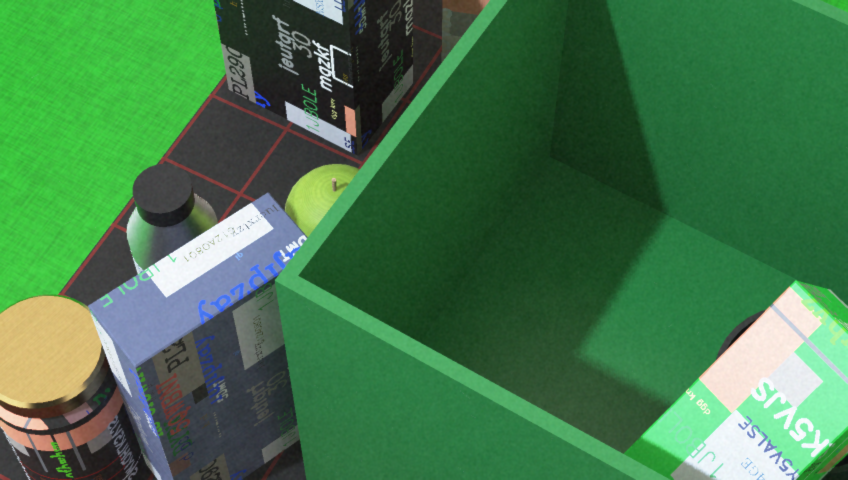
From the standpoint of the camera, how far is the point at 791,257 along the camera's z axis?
35.76 inches

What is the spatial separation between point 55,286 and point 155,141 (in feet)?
0.719

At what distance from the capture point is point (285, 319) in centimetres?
69.7

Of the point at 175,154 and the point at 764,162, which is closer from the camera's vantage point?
the point at 764,162

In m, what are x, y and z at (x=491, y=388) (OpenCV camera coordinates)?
(0.027, 0.060, 0.645)

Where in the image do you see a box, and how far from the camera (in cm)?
[207, 349], 72.9 cm

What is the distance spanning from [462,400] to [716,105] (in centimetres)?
26.7

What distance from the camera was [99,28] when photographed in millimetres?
1982

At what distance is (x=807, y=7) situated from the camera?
2.456 feet

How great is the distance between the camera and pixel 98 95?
1.928 metres

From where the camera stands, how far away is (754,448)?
68.1 centimetres

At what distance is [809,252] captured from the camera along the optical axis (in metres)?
0.895

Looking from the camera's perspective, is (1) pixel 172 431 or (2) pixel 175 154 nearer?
(1) pixel 172 431

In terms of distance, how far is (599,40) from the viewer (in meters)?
0.854

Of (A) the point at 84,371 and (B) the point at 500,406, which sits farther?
(A) the point at 84,371

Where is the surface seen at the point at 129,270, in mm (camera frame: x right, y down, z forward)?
(-171, 18, 929)

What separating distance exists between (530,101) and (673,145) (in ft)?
0.283

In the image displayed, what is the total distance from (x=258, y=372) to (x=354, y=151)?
225 millimetres
